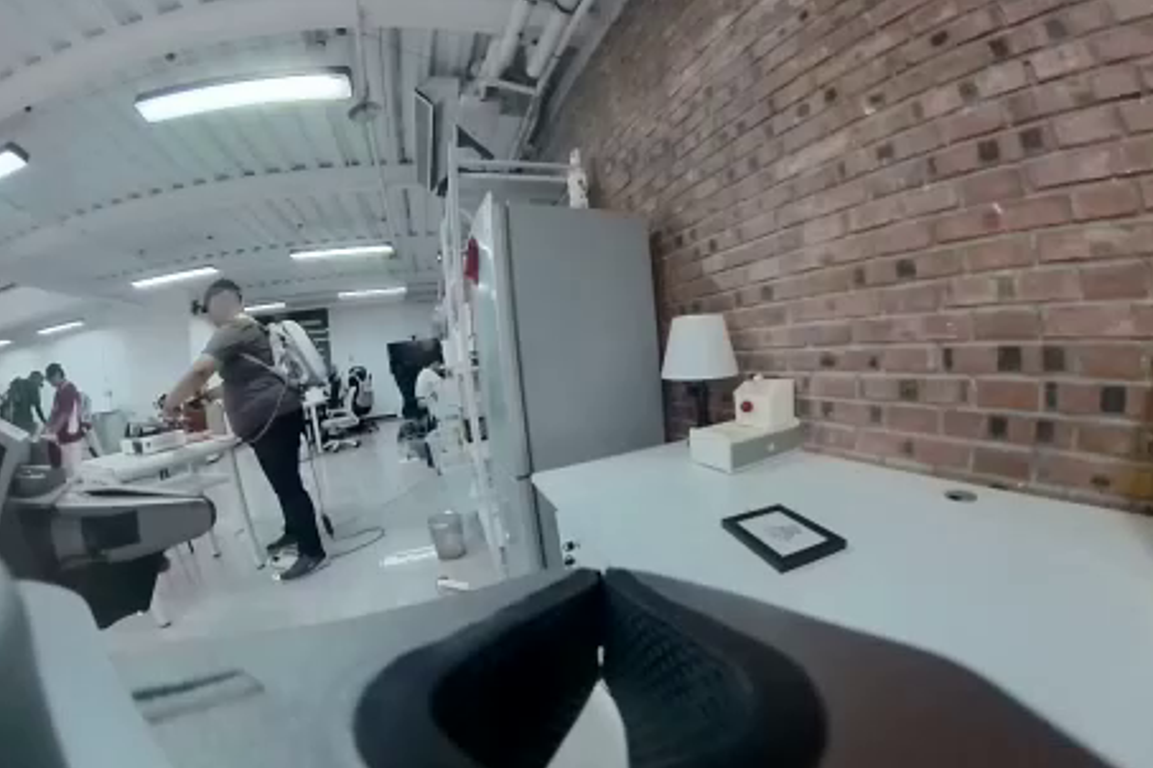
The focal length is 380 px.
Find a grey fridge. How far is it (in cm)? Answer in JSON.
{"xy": [563, 306], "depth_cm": 113.7}
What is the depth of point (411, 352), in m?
3.79
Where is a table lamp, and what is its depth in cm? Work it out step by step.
Position in the image: (698, 357)
Edge pixels: (663, 370), (736, 370)
Apparent span = 736 - 663 = 73 px
Real span: about 19.6 cm
Distance = focal length * real span / apparent span = 380 * 19.6 / 73 = 102.0 cm
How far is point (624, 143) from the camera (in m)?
1.43
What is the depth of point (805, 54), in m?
0.68
